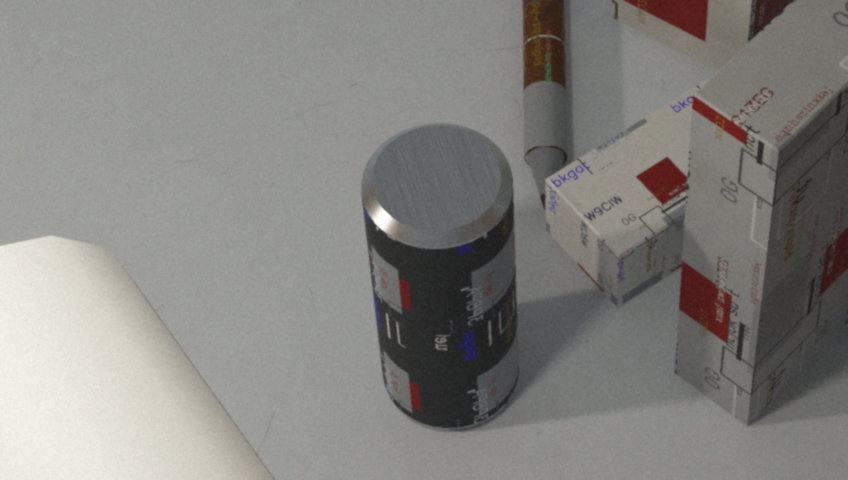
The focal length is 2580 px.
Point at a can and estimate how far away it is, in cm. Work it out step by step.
Position in the image: (443, 273)
Endpoints: (371, 278), (515, 273)
Apparent size = √((515 - 371)² + (278 - 273)²) = 144 px
Real size ≈ 5.2 cm
Distance from the camera = focal length · real size / apparent size = 2580 · 5.2 / 144 = 93.2 cm
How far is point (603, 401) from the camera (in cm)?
99.7
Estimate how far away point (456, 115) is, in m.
1.077
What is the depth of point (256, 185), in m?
1.062
